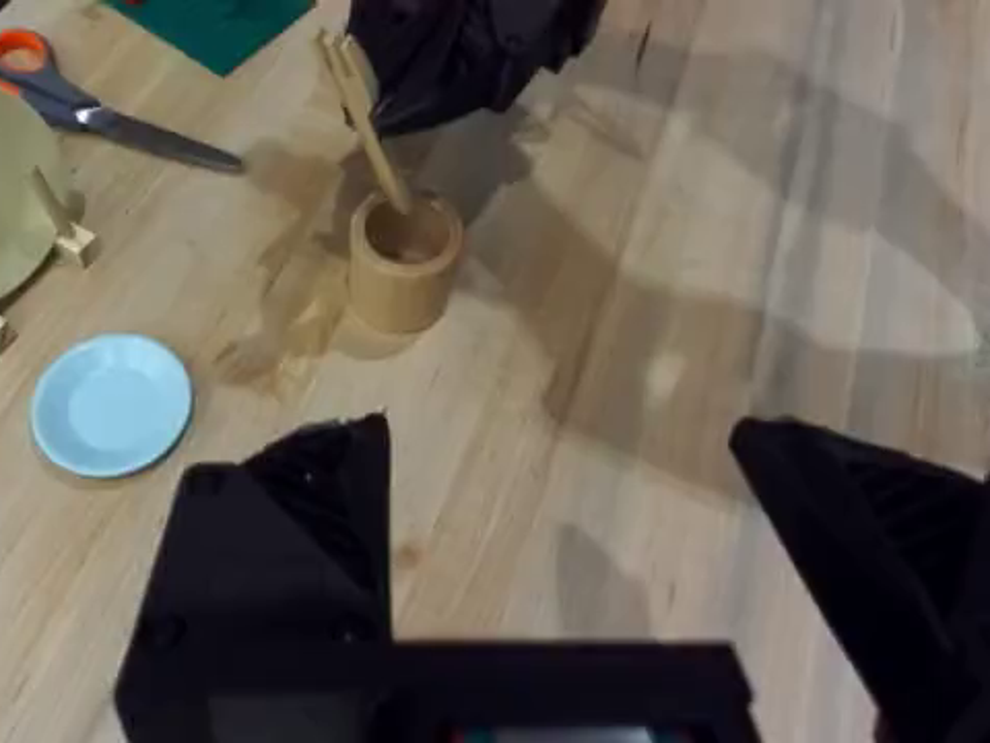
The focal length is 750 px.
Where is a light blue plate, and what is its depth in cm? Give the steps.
Pixel: (112, 401)
Edge pixels: (31, 406), (190, 406)
Span in the image = 190 - 31 = 159 px
Actual span ≈ 7.8 cm
Distance = focal length · actual span / span in the image = 750 · 7.8 / 159 = 36.8 cm
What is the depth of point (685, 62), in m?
0.535
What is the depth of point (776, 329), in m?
0.440
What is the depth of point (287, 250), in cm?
44.2
